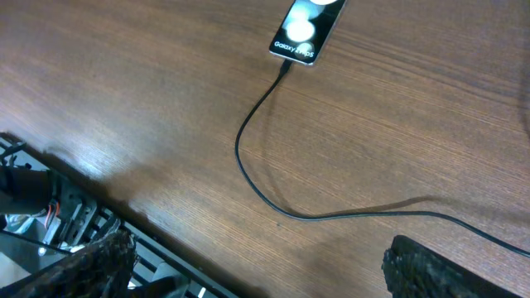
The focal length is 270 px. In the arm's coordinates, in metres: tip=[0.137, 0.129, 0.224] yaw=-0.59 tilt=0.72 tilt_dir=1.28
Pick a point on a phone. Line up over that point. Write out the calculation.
Phone: at (302, 34)
Spot straight below the gripper: (313, 226)
Error right in the picture ≈ -0.006 m
Error up in the picture ≈ 0.258 m
Picture right, in the arm's axes = (cos(yaw), sin(yaw)) = (cos(-0.59), sin(-0.59)) = (0.831, -0.556)
Picture up, in the arm's axes = (-sin(yaw), cos(yaw)) = (0.556, 0.831)
Move = error right * picture right + error up * picture up = -0.006 * (0.831, -0.556) + 0.258 * (0.556, 0.831) = (0.138, 0.218) m
Goal = tip + move = (0.137, 0.129) + (0.138, 0.218) = (0.275, 0.347) m
Length of the move = sqrt(0.138^2 + 0.218^2) = 0.258 m
Lined up before the move (within 0.02 m)? 0.258 >= 0.02, so no
